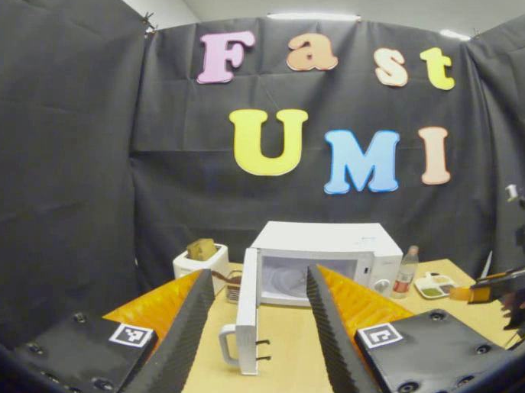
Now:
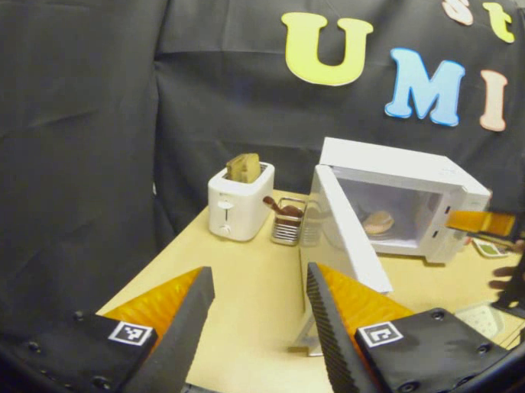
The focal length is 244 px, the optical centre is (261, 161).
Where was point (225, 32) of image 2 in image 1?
[184, 133]
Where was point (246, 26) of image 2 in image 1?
[201, 125]
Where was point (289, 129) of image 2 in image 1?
[242, 214]
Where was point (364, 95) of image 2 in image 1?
[304, 178]
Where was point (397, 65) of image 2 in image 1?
[332, 147]
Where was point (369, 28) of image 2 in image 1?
[304, 116]
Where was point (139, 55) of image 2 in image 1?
[116, 151]
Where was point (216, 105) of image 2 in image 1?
[181, 196]
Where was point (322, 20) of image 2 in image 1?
[263, 115]
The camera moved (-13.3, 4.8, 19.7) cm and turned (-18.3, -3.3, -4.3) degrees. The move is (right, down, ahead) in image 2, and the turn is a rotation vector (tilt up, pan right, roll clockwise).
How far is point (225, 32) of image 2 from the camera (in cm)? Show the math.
In image 1: (184, 133)
Lens distortion: too large to triangulate
Depth ≈ 80.8 cm
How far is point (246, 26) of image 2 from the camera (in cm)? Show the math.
In image 1: (201, 125)
Lens distortion: too large to triangulate
Depth ≈ 79.7 cm
